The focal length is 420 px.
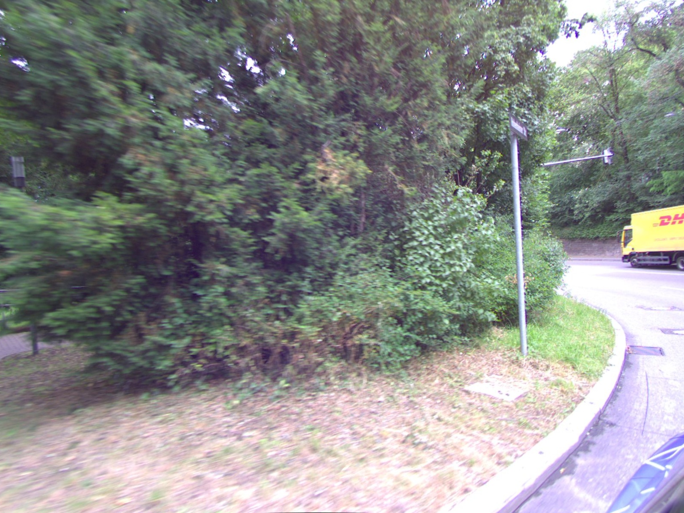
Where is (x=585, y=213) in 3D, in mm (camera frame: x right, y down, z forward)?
(21261, -3657, 38474)

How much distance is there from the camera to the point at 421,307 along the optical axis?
16.5 feet

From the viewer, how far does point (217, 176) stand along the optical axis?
3.69m

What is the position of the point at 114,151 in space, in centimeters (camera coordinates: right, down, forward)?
(-188, -83, 339)

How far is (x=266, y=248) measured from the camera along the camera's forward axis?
3.97m

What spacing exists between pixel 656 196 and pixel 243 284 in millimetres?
37391

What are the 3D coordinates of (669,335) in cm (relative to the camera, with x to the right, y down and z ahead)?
(610, 142, 830)

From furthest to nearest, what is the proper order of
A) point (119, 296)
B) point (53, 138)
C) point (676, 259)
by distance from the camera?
point (676, 259) → point (53, 138) → point (119, 296)

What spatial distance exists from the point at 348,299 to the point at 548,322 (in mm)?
5191

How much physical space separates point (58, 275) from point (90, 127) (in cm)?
127

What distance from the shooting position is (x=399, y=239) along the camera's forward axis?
5.80 m

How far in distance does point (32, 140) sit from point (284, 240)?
241cm

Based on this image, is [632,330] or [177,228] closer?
[177,228]

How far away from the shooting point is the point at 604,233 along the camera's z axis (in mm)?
37149

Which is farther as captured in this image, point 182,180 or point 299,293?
point 299,293

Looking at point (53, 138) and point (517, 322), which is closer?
point (53, 138)

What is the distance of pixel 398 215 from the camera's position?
5.77 metres

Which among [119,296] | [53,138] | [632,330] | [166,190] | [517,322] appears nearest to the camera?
[166,190]

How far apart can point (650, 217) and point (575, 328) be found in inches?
885

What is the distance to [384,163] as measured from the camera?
5402mm

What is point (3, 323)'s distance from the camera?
3.24m

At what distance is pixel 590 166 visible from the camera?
39.4 metres

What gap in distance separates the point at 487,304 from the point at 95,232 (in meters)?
5.27
